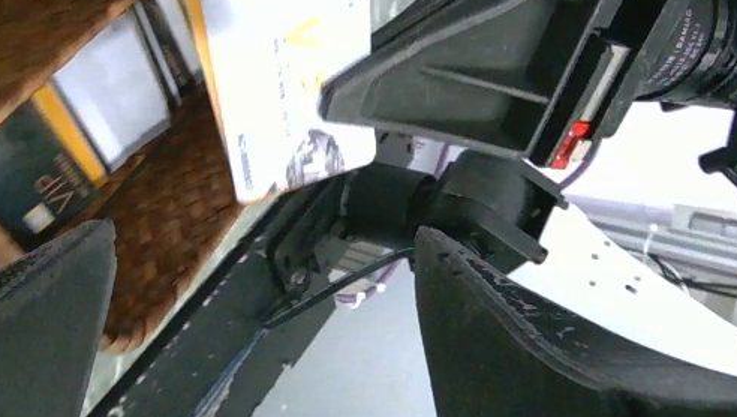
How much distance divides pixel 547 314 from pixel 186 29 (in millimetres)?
269

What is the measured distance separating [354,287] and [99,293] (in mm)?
427

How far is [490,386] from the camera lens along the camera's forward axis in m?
0.10

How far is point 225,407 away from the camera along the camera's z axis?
437mm

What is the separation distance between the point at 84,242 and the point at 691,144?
68.0 cm

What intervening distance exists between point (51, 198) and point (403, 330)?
0.48 metres

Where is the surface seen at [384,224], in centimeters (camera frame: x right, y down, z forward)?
(1.0, 1.1, 47.6)

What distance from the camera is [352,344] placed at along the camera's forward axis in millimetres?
589

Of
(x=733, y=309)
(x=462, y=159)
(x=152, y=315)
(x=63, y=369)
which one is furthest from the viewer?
(x=733, y=309)

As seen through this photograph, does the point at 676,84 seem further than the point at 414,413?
No

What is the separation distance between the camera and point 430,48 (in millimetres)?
218

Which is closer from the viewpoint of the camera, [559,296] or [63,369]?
[63,369]

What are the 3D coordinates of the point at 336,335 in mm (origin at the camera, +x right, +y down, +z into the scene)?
(-29, 106, 557)

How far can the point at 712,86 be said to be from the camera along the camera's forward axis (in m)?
0.27

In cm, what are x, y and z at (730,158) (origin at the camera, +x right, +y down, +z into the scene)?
(15.6, -2.2, 29.9)

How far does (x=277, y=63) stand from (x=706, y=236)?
655 millimetres

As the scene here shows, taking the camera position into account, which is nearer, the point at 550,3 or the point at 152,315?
the point at 550,3

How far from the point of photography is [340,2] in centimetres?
19.8

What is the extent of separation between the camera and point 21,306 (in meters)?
0.09

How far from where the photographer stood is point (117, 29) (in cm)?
27.5

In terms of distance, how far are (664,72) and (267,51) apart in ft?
0.49

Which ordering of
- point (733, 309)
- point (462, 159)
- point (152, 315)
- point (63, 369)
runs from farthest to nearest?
point (733, 309) → point (462, 159) → point (152, 315) → point (63, 369)

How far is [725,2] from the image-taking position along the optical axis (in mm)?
246
